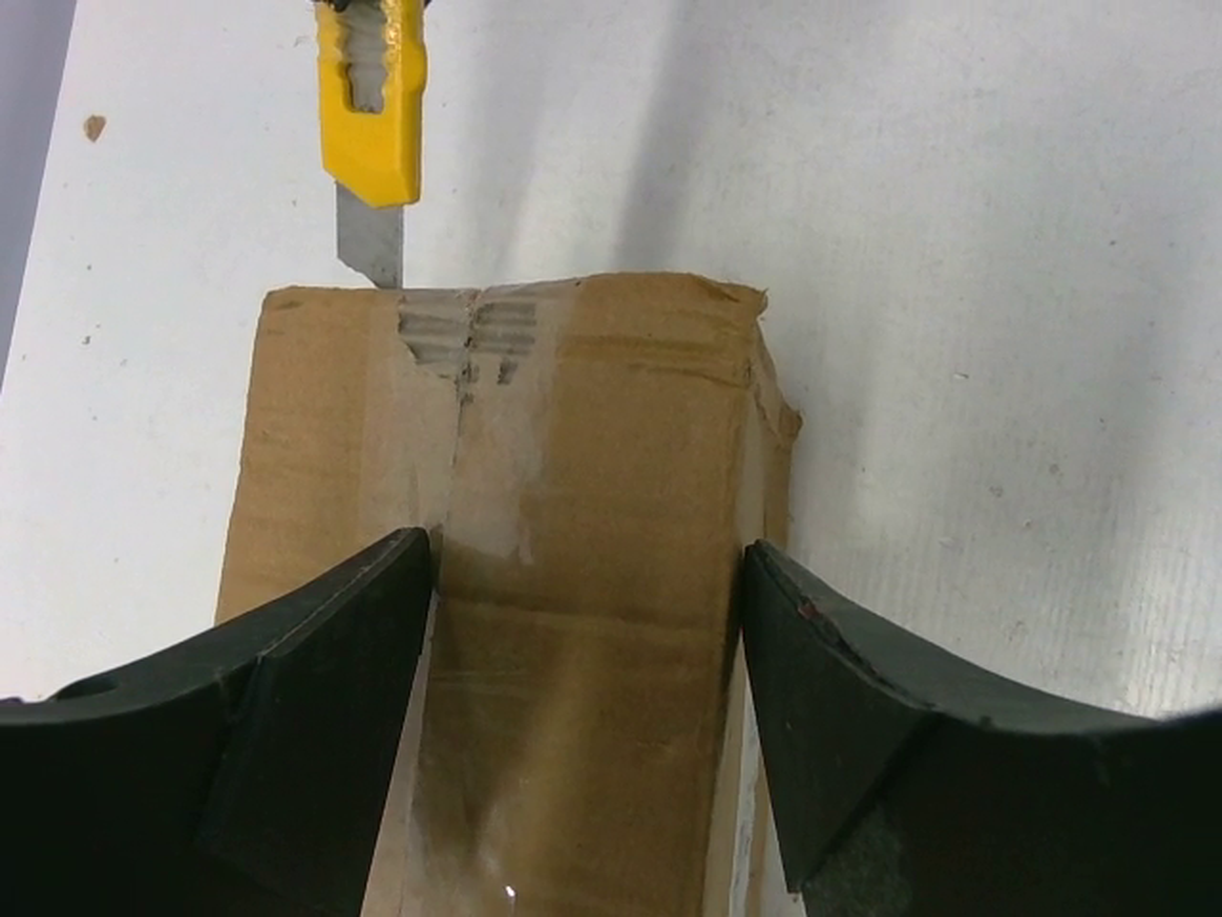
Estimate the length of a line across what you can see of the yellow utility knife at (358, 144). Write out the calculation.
Actual size: about 2.2 cm
Edge pixels: (321, 144), (421, 144)
Size in pixels = 421 - 321 = 100 px
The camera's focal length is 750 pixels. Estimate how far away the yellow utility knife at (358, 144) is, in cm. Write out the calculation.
Distance = focal length * actual size / size in pixels = 750 * 2.2 / 100 = 16.5 cm
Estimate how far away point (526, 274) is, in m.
0.298
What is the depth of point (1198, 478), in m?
0.215
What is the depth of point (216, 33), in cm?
37.2
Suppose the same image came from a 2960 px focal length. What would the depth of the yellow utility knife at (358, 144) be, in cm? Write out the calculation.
Distance = focal length * actual size / size in pixels = 2960 * 2.2 / 100 = 65.1 cm
